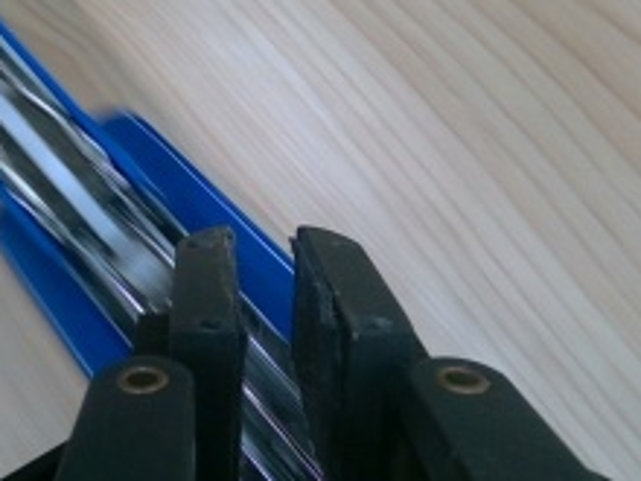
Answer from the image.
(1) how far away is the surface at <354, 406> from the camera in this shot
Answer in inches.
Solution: 3.1
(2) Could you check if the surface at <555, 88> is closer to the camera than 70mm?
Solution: no
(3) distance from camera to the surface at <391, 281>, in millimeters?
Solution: 158
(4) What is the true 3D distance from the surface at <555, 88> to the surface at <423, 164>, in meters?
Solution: 0.039
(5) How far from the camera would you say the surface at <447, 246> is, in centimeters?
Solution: 16.1
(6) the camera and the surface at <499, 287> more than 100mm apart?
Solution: yes
